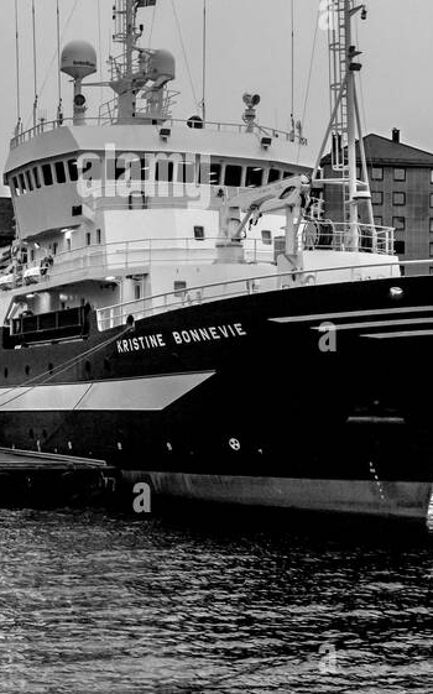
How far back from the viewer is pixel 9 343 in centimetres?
4663

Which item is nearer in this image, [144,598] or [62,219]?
[144,598]

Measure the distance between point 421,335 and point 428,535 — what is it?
5.48 meters

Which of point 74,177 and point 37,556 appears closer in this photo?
point 37,556

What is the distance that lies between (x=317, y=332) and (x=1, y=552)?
322 inches

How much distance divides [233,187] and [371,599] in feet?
69.6

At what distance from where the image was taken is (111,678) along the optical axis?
1798cm

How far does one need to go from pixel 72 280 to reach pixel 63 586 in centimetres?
1804

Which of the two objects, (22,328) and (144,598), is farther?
(22,328)

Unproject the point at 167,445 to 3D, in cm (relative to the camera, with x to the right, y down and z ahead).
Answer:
(-124, 248, 3666)

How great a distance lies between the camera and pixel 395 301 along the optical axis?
101 ft

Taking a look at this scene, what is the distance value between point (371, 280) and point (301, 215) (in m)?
11.2

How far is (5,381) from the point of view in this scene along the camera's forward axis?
155 feet

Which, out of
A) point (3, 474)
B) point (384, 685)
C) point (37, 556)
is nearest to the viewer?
point (384, 685)

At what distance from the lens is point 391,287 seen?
3061cm

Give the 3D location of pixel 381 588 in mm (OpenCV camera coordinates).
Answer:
(2822, 4120, 25337)

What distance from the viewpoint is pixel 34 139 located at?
45727 mm

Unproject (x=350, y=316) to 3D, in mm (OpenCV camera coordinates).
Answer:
(2862, -674, 31039)

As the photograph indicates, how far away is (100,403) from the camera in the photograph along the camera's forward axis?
3941 centimetres

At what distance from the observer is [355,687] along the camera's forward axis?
18.0 meters

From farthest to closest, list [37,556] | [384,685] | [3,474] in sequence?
[3,474] → [37,556] → [384,685]

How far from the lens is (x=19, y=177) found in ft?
155

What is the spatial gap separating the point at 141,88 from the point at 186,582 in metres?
26.5
